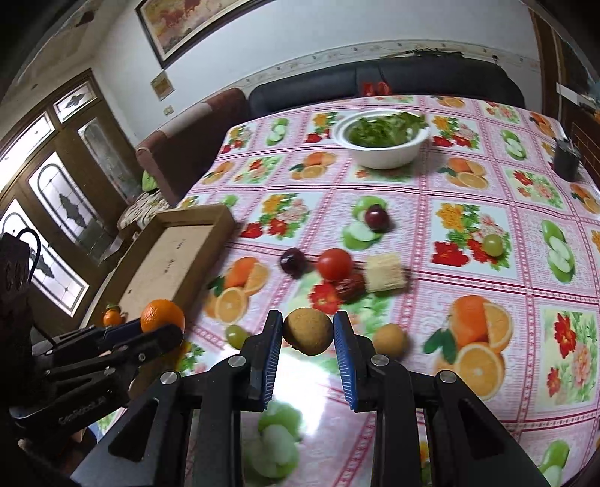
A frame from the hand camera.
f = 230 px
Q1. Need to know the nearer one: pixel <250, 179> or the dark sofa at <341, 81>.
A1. Pixel <250, 179> is closest.

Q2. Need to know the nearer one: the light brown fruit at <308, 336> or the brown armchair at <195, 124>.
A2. The light brown fruit is closest.

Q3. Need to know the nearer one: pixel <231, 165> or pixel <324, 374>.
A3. Pixel <324, 374> is closest.

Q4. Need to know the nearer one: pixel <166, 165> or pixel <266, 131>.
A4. Pixel <266, 131> is closest.

